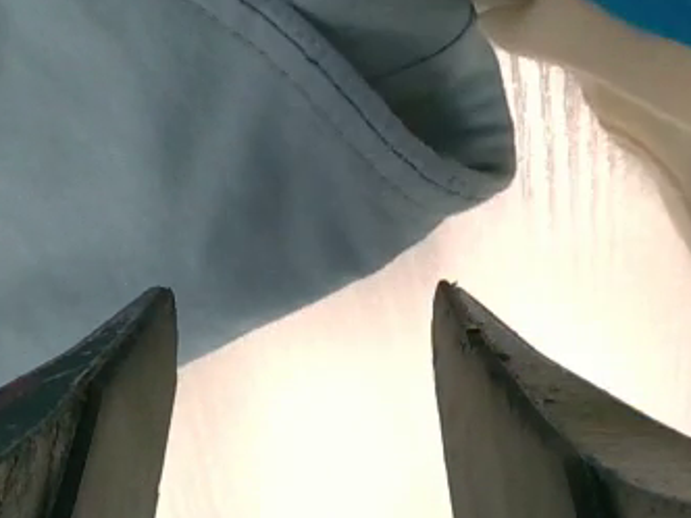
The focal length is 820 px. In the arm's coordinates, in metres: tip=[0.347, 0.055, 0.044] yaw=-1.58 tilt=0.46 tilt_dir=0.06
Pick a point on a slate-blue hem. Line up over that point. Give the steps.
Slate-blue hem: at (323, 71)
Going straight down, the gripper lands at: (310, 256)
Gap right in the image: about 0.002 m
Gap up in the image: about 0.039 m
Image right, in the arm's axes = (cos(yaw), sin(yaw)) = (cos(-1.58), sin(-1.58)) = (-0.009, -1.000)
Image up, in the arm's axes = (-sin(yaw), cos(yaw)) = (1.000, -0.009)
Move = gap right * image right + gap up * image up = 0.002 * (-0.009, -1.000) + 0.039 * (1.000, -0.009) = (0.039, -0.002) m
New position = tip + move = (0.347, 0.055) + (0.039, -0.002) = (0.386, 0.053) m
Distance to move = sqrt(0.039^2 + (-0.002)^2) = 0.039 m
Lined up before moving (within 0.02 m)? 0.039 >= 0.02, so no
